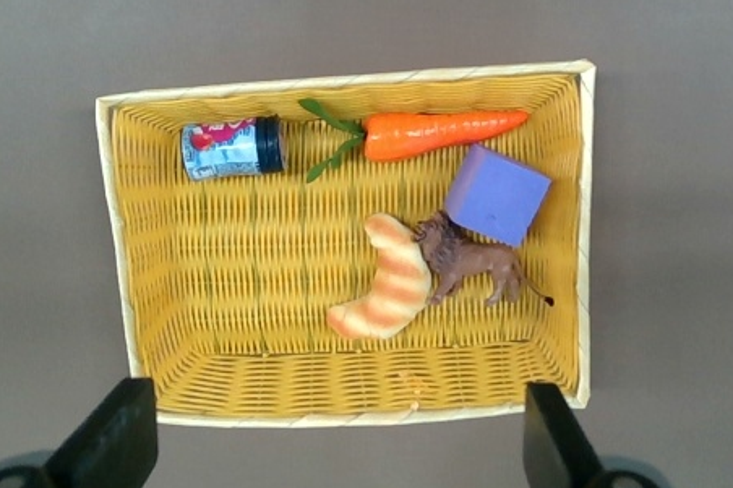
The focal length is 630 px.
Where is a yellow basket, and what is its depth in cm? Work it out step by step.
Pixel: (354, 409)
Opposite edges: (118, 266), (587, 235)
Size in the image = √((587 − 118)² + (266 − 235)²) = 470 px
Actual size ≈ 37.7 cm
Depth = focal length × actual size / size in the image = 630 × 37.7 / 470 = 50.5 cm
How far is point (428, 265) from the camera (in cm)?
54.0
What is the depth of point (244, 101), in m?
0.494
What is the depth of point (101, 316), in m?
0.582
